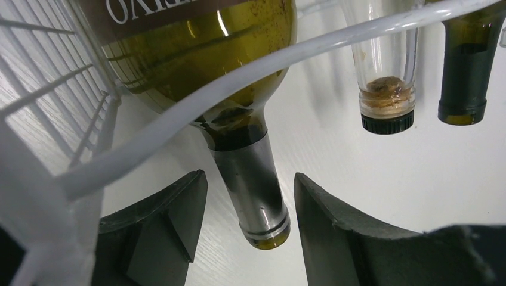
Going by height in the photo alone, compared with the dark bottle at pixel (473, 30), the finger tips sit lower.
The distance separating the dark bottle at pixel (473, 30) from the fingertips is 175 millimeters.
